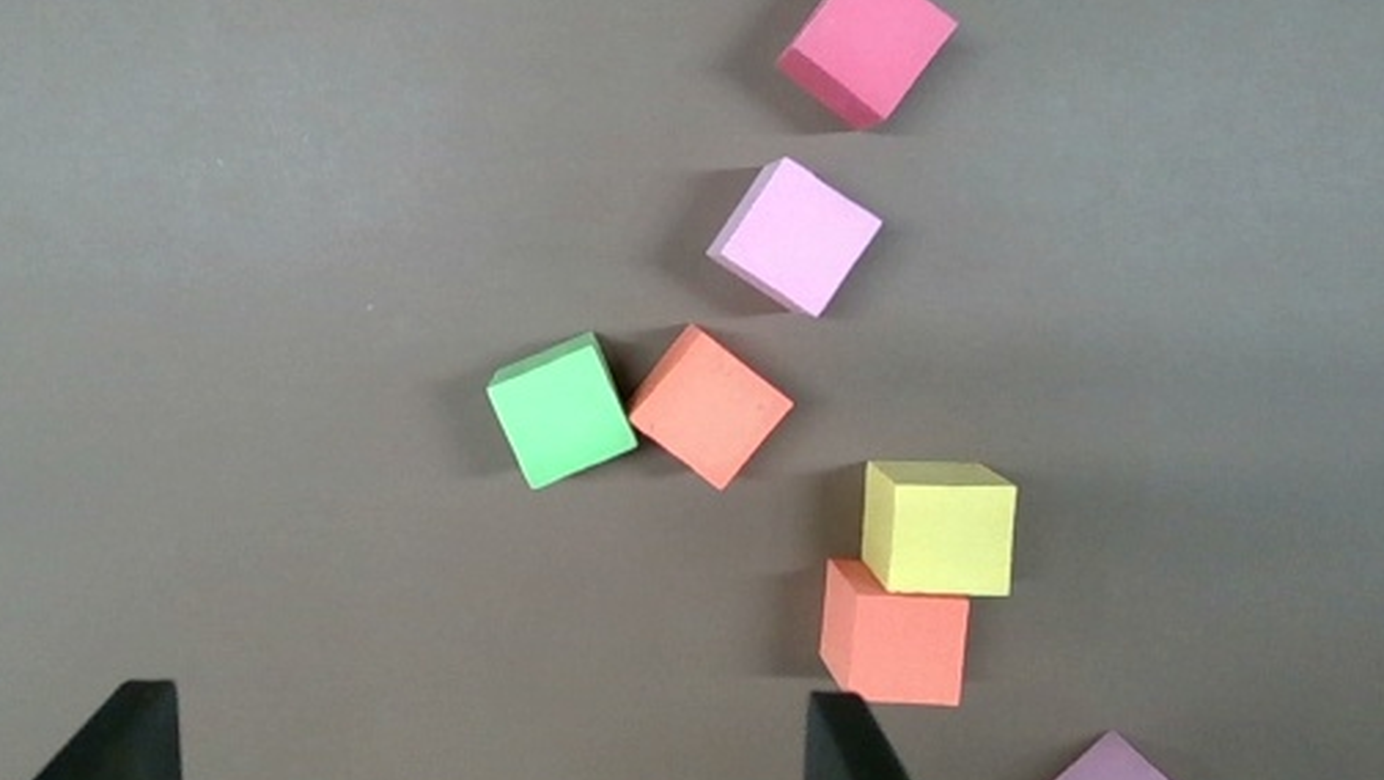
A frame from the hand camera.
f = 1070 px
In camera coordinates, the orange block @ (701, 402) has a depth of 22 inches.
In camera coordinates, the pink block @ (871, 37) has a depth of 21 inches.
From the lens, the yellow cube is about 22 inches away.
